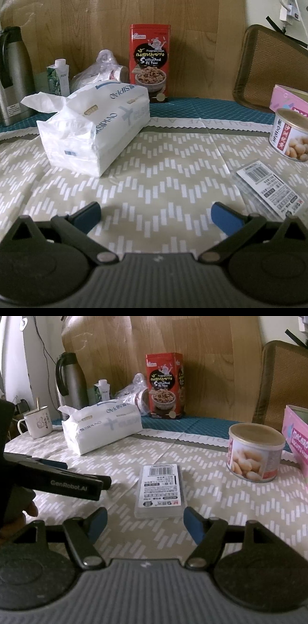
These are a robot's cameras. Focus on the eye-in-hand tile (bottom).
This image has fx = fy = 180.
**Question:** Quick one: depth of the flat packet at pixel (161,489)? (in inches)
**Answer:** Estimated at 7.4 in.

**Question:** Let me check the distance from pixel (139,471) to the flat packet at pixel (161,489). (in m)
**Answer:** They're about 0.061 m apart.

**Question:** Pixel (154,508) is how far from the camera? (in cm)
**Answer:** I'd estimate 17.2 cm.

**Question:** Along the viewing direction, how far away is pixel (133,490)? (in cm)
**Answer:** Estimated at 20.6 cm.

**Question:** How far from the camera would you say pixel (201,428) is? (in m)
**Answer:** Its depth is about 0.370 m.

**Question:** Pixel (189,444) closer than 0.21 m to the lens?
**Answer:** nope

